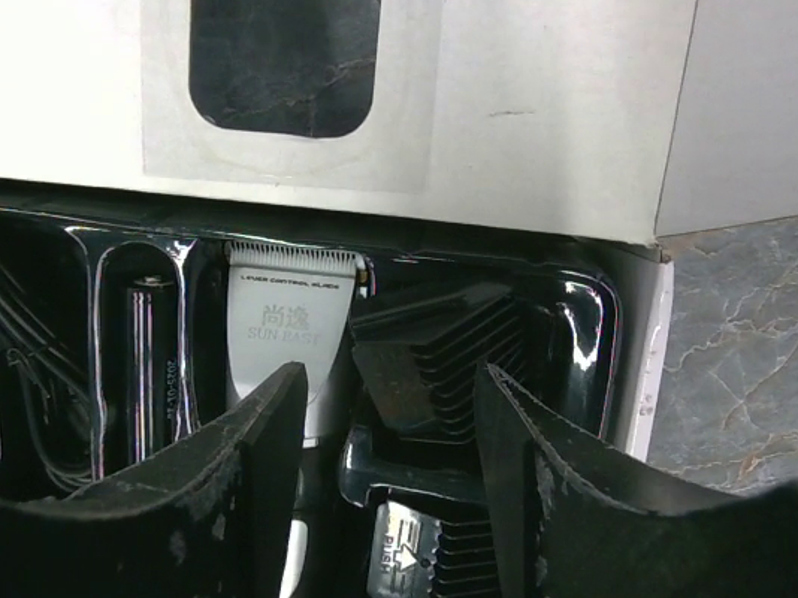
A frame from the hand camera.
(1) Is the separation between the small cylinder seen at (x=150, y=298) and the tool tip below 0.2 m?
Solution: yes
